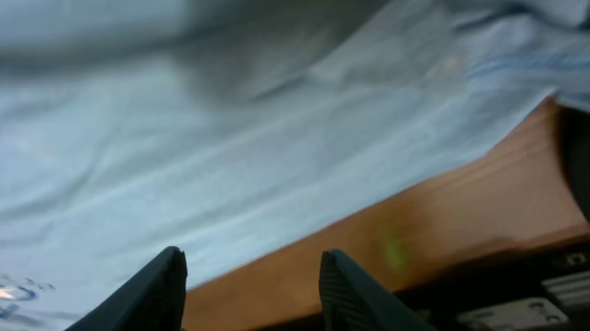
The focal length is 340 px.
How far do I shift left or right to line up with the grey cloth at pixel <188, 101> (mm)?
28 left
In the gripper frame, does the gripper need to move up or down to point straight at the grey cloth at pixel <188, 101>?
up
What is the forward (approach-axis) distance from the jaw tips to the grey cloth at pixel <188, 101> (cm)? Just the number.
7.2
